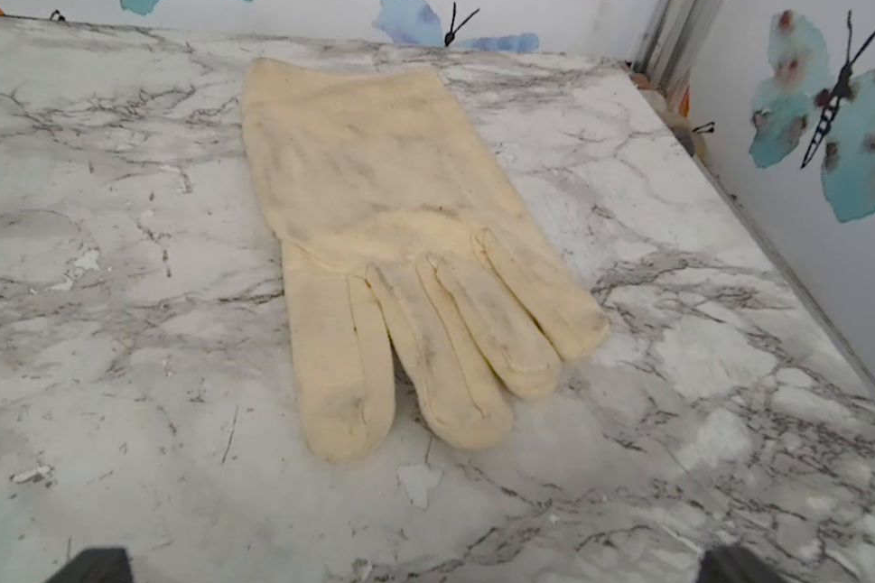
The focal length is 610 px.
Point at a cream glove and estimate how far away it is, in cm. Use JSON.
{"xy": [421, 259], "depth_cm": 27.3}
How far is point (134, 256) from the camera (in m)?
0.265
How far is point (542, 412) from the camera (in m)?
0.236
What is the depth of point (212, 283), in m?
0.260
